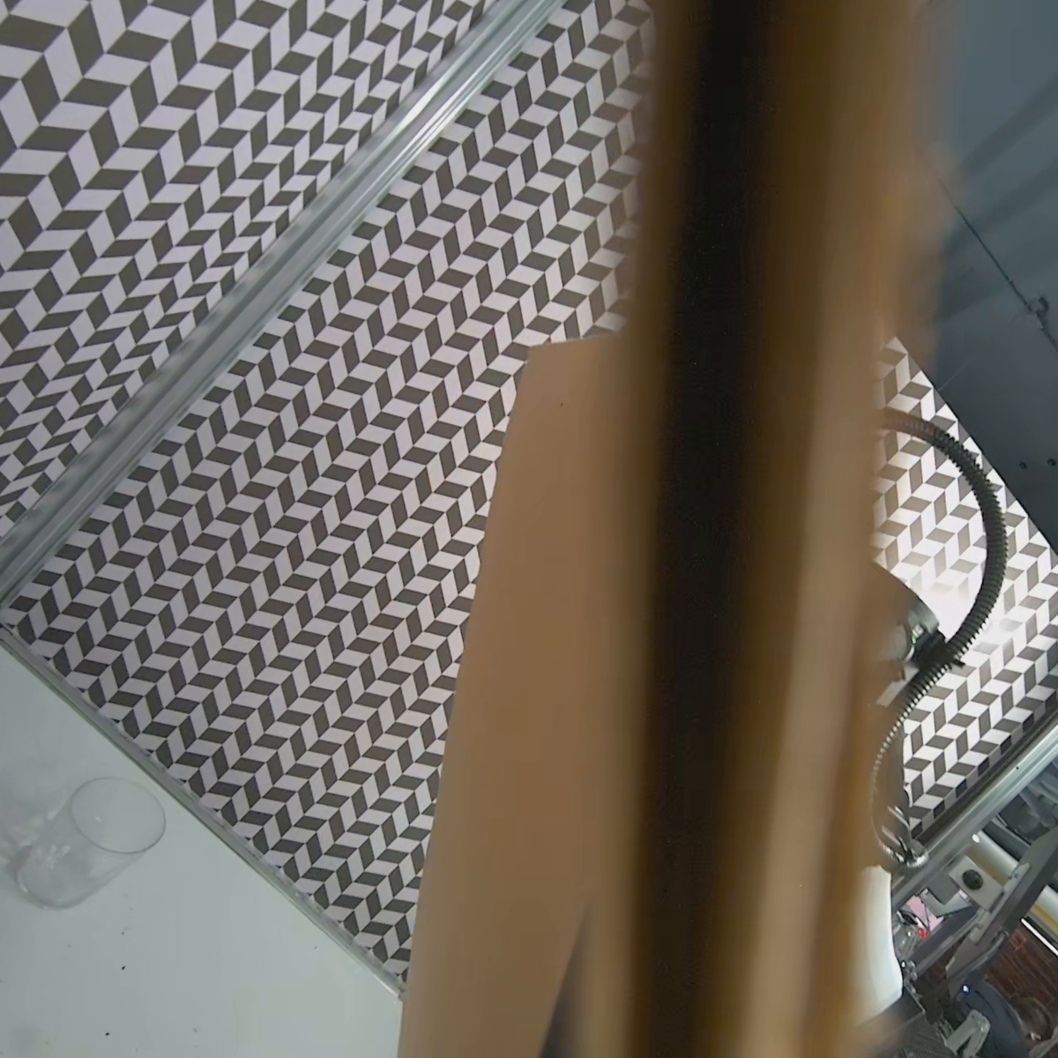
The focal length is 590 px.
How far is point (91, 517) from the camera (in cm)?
64.6
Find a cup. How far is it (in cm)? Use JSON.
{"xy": [105, 828], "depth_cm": 47.3}
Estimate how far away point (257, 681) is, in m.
0.683
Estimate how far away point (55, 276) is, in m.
0.450
